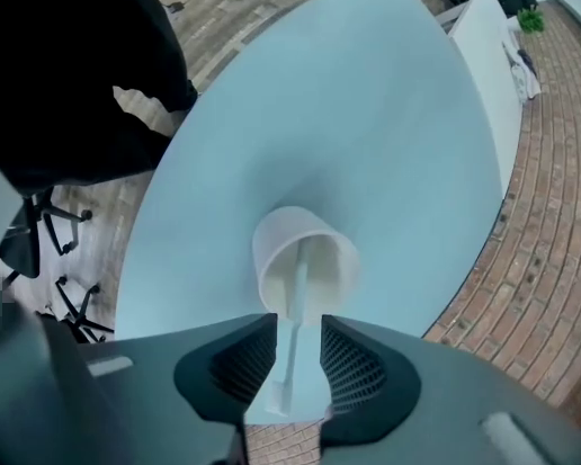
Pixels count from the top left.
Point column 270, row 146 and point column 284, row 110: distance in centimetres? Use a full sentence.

Point column 284, row 110 lies at a distance from point column 270, row 146 of about 4.2 cm.

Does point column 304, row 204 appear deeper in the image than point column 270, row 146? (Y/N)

Y

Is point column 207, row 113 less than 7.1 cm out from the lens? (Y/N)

N

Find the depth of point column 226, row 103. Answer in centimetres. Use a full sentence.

Point column 226, row 103 lies at roughly 14.2 cm from the camera.

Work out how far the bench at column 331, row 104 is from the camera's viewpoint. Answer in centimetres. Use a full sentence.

As far as I can tell, the bench at column 331, row 104 is 16.3 cm from the camera.

